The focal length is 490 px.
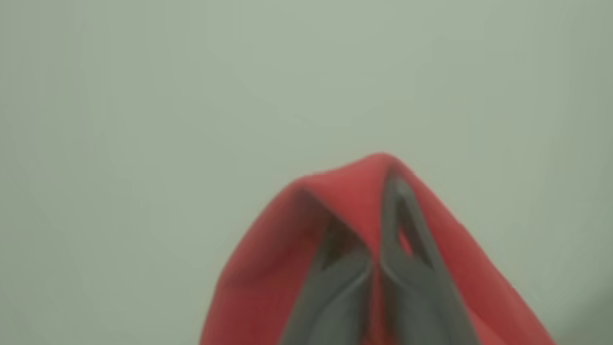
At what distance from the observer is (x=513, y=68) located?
2.227 feet

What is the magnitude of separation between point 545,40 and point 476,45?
115 mm

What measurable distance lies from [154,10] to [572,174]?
0.606 metres

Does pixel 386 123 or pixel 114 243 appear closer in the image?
pixel 114 243

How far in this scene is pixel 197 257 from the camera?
0.554 m

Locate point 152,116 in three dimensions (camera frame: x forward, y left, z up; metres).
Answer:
(0.528, 0.152, 0.057)

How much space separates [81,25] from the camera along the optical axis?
49.6 cm

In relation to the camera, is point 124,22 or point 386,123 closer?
point 124,22

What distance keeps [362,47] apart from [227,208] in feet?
0.846

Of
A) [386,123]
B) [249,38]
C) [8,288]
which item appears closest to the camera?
[8,288]

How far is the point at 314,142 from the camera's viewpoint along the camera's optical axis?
60.2 centimetres

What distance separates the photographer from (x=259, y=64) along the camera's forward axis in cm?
56.8

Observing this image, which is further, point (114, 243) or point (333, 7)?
point (333, 7)

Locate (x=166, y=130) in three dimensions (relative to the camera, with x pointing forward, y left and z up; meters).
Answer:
(0.533, 0.141, 0.043)

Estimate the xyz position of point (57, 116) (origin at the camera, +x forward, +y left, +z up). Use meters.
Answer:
(0.494, 0.228, 0.052)

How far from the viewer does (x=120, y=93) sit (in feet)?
1.687

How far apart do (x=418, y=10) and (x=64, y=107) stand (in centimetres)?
43.3

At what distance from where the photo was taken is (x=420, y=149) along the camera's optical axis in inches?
25.63

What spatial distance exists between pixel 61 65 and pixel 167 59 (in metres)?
0.094

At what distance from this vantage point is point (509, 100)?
670 millimetres

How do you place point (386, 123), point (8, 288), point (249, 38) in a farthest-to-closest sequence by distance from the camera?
point (386, 123)
point (249, 38)
point (8, 288)

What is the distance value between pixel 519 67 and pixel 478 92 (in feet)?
0.245

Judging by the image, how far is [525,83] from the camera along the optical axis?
0.674m
